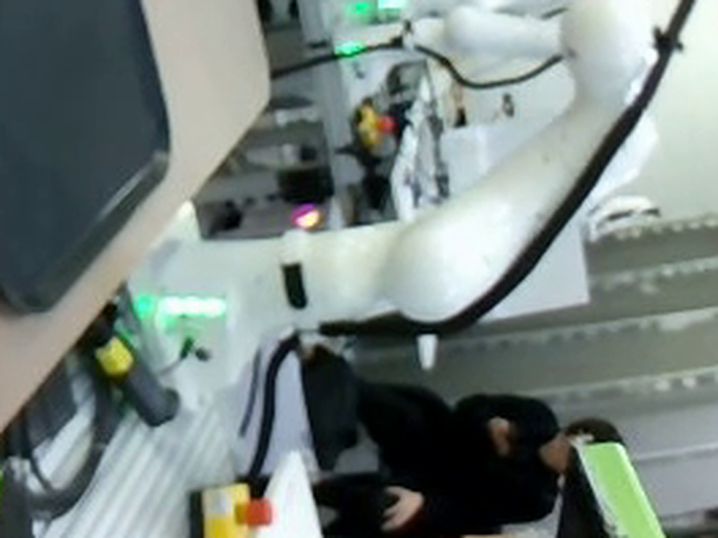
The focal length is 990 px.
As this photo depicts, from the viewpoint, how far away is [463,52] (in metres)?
2.549

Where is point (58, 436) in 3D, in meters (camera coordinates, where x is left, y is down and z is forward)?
(0.290, 0.169, 0.936)

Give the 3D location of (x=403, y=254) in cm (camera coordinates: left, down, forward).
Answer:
(-5.1, -1.6, 111.5)

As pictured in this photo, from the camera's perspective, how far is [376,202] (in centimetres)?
282.6

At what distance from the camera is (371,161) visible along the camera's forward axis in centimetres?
266.6

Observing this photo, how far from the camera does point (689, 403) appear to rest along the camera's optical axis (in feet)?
14.928

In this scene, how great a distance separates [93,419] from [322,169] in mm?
1698

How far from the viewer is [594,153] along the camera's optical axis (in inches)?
42.47

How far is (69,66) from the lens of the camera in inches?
28.06

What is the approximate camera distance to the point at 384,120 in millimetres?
2730

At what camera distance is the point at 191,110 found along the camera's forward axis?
97.5cm

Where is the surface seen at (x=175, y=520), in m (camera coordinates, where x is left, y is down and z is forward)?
(0.219, 0.314, 1.188)

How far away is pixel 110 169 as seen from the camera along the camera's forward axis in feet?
2.528

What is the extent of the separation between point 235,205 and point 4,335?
2359 mm
